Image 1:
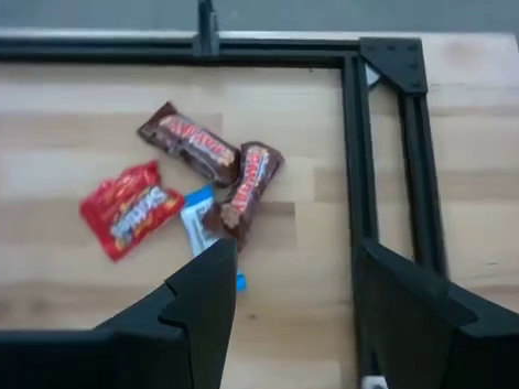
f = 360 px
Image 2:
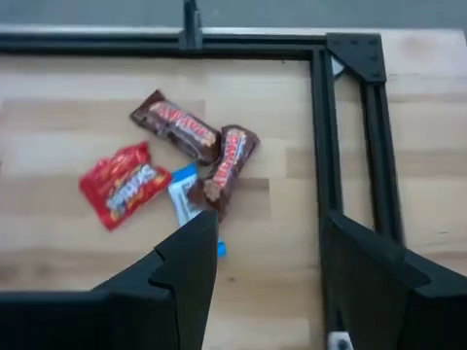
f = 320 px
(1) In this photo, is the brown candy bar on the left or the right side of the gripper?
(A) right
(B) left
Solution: B
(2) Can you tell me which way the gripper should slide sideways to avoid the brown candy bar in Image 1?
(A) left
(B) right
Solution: B
